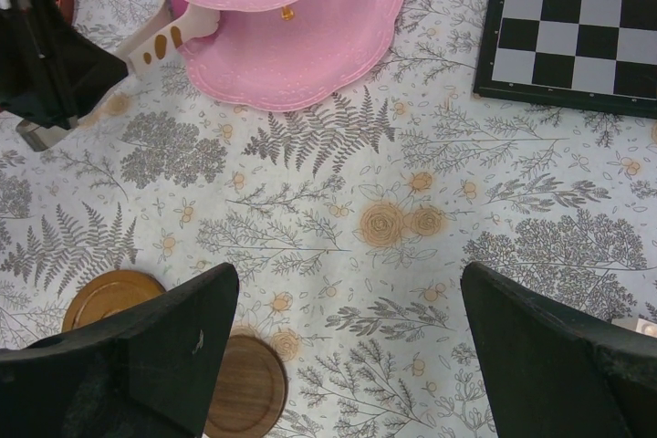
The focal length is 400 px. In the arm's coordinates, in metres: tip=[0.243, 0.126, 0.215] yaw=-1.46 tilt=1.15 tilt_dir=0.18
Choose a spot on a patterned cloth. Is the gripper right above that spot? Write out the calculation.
Patterned cloth: pixel (351, 195)
Where the gripper would land: (386, 307)
Error right in the image ≈ -0.030 m
Error up in the image ≈ 0.106 m
Image right, in the arm's axes = (cos(yaw), sin(yaw)) = (cos(-1.46), sin(-1.46)) = (0.111, -0.994)
Image up, in the arm's axes = (-sin(yaw), cos(yaw)) = (0.994, 0.111)
Move = error right × image right + error up × image up = -0.030 × (0.111, -0.994) + 0.106 × (0.994, 0.111) = (0.102, 0.042) m
Goal = tip + move = (0.243, 0.126) + (0.102, 0.042) = (0.345, 0.168) m
Distance to move = √(0.102² + 0.042²) = 0.110 m
Lined up (within 0.02 m)? 0.110 ≥ 0.02, so no
